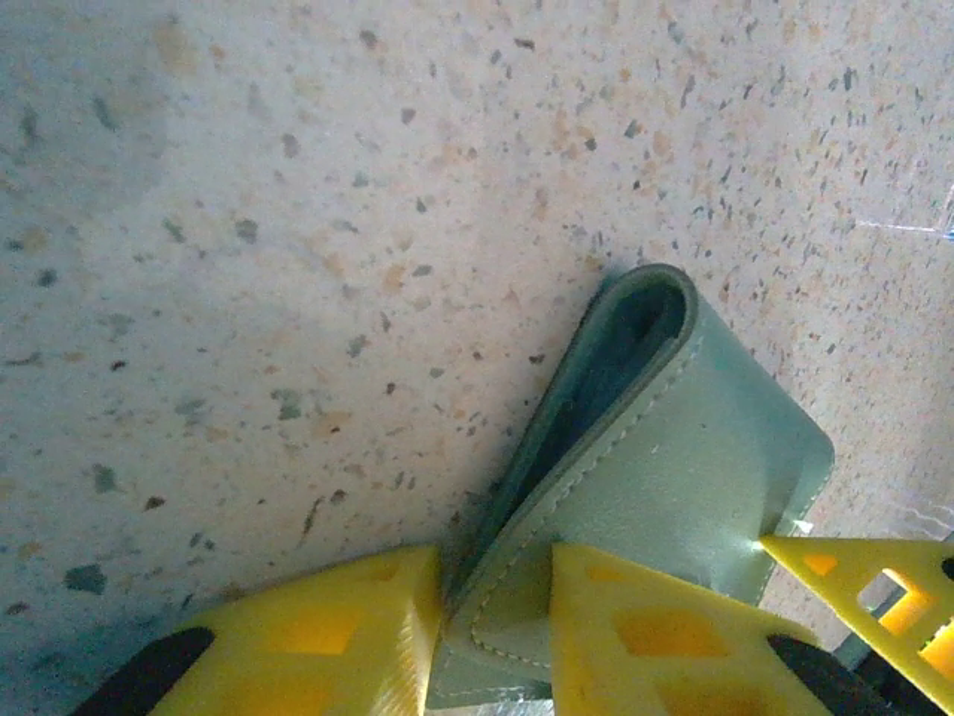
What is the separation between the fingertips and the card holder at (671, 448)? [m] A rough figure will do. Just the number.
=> 0.04
